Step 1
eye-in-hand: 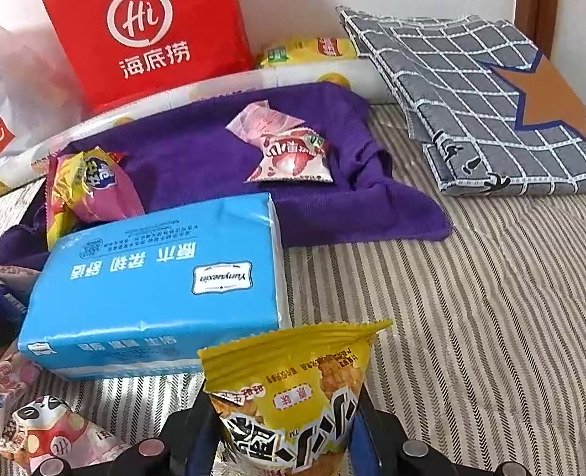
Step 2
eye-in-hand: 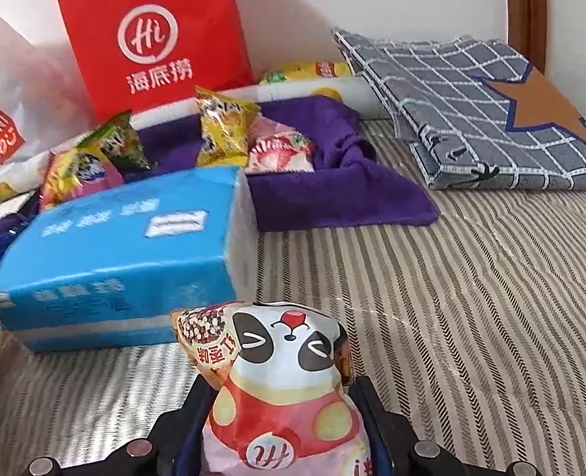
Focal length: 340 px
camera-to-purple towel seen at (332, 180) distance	21 centimetres.
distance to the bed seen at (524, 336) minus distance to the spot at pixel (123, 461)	8 centimetres.
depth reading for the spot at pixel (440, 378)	13 centimetres.
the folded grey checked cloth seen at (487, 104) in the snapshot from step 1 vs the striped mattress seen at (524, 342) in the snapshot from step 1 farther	The folded grey checked cloth.
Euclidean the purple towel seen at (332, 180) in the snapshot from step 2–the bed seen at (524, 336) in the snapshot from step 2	14 centimetres.
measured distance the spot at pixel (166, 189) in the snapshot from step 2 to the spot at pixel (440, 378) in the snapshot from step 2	16 centimetres.
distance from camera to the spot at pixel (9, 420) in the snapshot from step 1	11 centimetres.
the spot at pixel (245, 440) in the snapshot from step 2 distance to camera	7 centimetres.
